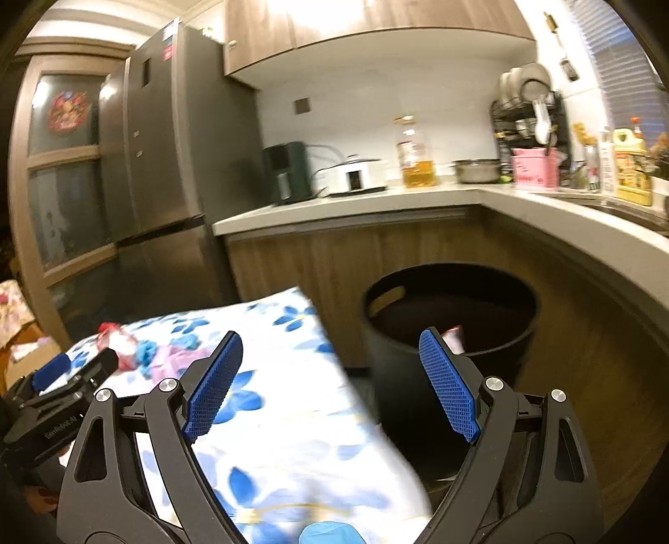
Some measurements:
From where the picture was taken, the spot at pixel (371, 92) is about 112 centimeters away.
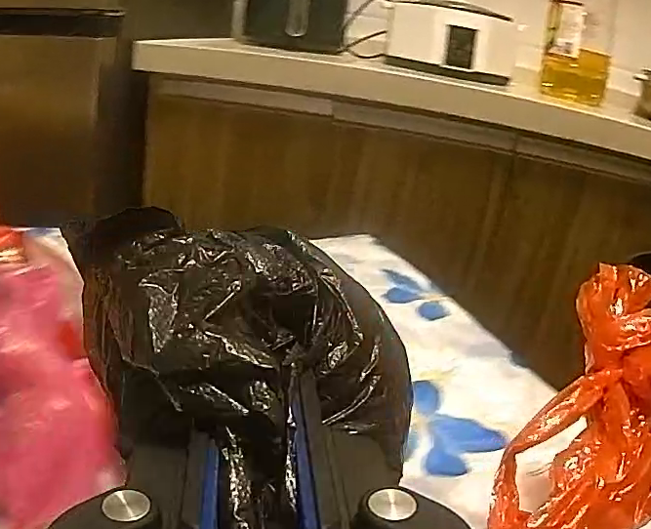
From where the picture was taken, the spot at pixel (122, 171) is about 97 centimeters away.
